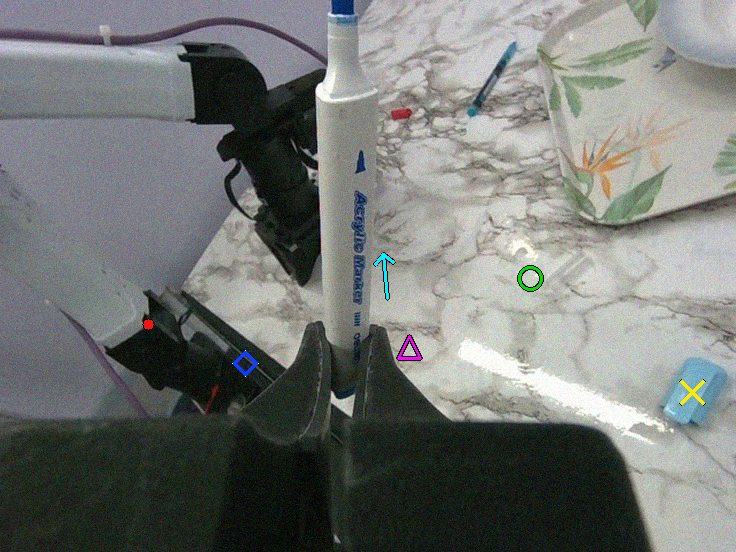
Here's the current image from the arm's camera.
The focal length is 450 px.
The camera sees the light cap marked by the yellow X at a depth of twenty-eight centimetres.
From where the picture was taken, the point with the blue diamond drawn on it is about fifty-eight centimetres away.
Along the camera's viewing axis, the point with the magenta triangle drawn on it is forty-four centimetres out.
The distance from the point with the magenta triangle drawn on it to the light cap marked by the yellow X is twenty-three centimetres.
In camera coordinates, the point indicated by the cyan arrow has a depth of fifty-three centimetres.
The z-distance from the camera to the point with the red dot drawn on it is fifty centimetres.
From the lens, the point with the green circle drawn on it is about forty centimetres away.
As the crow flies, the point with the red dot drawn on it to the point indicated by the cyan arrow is twenty-seven centimetres.
